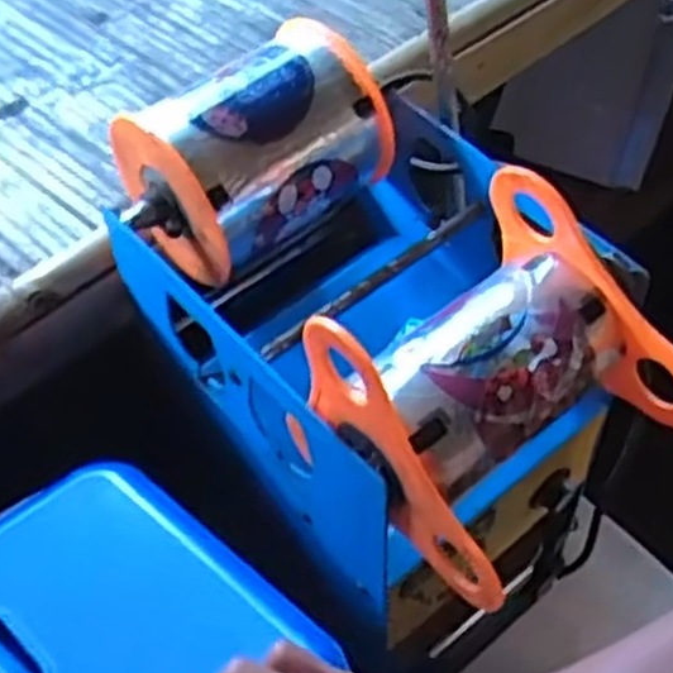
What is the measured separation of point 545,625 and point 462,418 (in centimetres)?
48.9

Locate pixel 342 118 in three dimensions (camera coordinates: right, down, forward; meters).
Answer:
(0.004, -0.136, 0.632)

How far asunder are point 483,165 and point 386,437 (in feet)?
0.780

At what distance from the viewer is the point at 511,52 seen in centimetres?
87.5

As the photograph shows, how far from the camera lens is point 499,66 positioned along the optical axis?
87.0 centimetres

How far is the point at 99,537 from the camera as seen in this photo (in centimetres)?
59.3

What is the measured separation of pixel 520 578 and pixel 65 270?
438 millimetres

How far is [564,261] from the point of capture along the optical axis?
54.0cm

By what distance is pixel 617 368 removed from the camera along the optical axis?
552 mm

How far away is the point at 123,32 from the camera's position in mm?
866

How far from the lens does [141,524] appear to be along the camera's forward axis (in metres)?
0.595

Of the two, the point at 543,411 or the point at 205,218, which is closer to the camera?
the point at 543,411

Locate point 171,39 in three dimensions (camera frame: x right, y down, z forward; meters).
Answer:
(-0.139, -0.250, 0.862)

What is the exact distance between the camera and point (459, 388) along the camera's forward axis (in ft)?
1.611

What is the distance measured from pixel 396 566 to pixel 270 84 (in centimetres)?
30.0

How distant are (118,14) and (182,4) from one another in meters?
0.056

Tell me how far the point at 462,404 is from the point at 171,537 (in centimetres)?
20.0

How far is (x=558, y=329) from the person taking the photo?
0.513 meters

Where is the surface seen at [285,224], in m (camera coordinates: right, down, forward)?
(-0.032, -0.070, 0.639)
